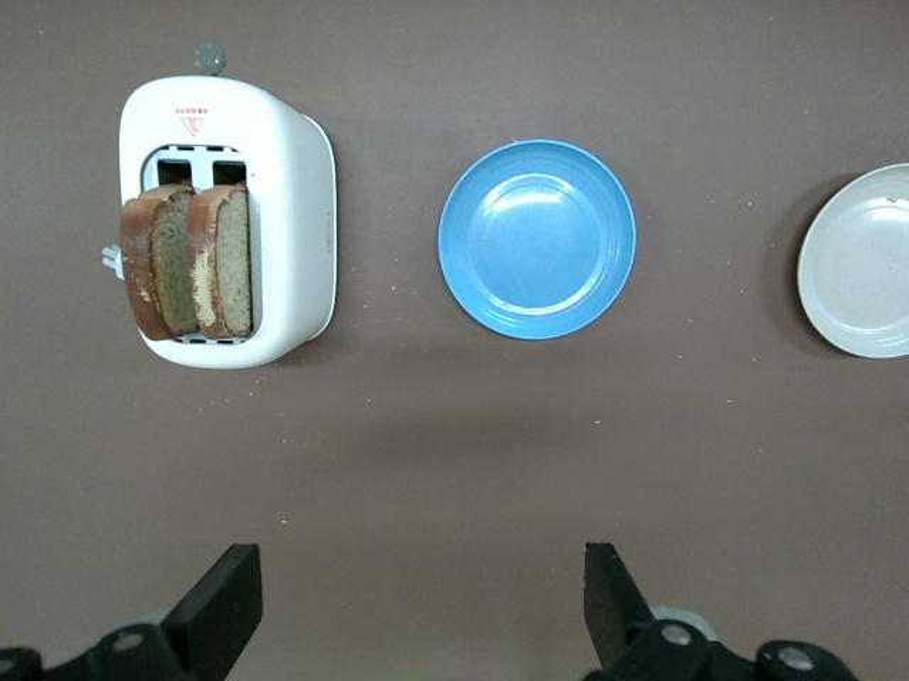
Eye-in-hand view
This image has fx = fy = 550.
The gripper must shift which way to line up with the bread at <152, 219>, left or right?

Left, as far as I can tell.

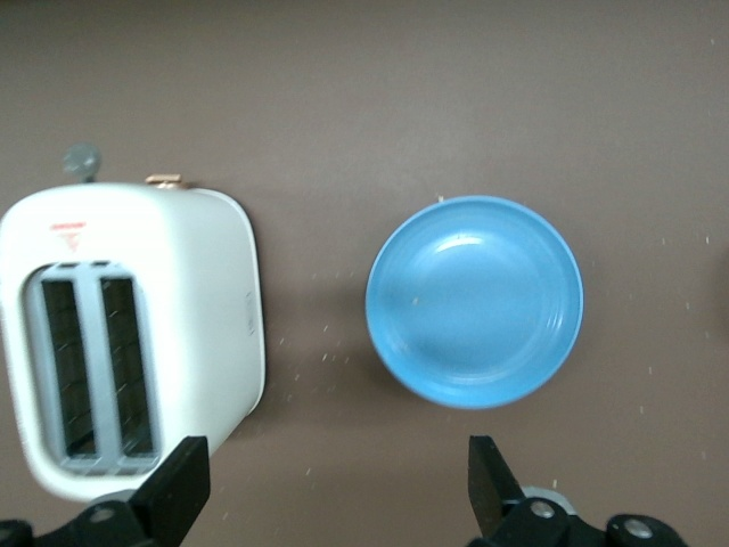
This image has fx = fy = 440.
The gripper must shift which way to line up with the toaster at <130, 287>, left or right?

Left, as far as I can tell.

